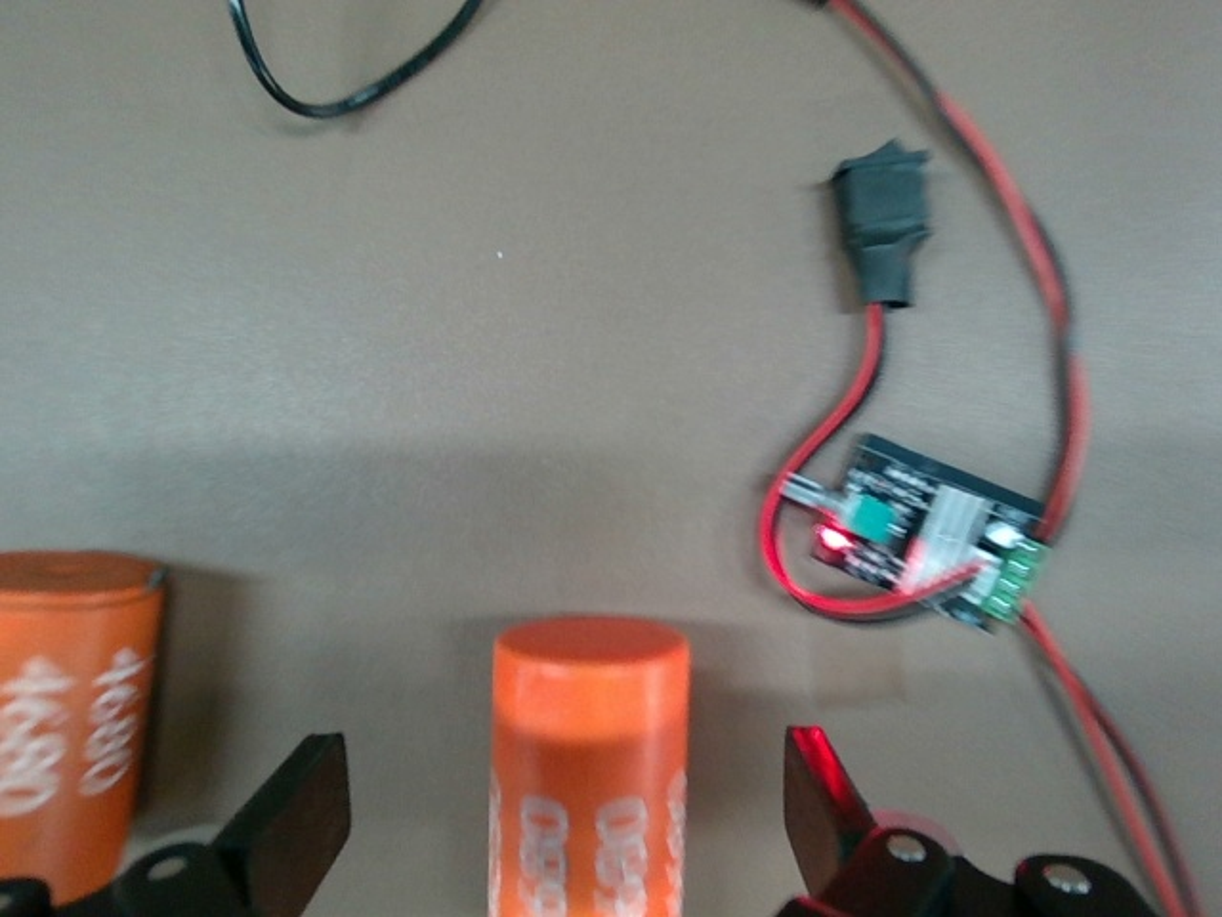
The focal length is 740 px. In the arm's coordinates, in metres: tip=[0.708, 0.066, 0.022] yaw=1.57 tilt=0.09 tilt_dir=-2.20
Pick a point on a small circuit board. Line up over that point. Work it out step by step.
Small circuit board: at (909, 516)
Where the gripper would land: (570, 746)
Offset right in the picture ≈ 0.082 m
Offset up in the picture ≈ 0.048 m
Picture right, in the arm's axes = (cos(yaw), sin(yaw)) = (cos(1.57), sin(1.57)) = (0.001, 1.000)
Picture up, in the arm's axes = (-sin(yaw), cos(yaw)) = (-1.000, 0.001)
Move = offset right × picture right + offset up × picture up = 0.082 × (0.001, 1.000) + 0.048 × (-1.000, 0.001) = (-0.048, 0.082) m
New position = tip + move = (0.708, 0.066) + (-0.048, 0.082) = (0.660, 0.148) m
Distance to move = √((-0.048)² + 0.082²) = 0.095 m
Lined up to begin with (within 0.02 m)? 0.095 ≥ 0.02, so no
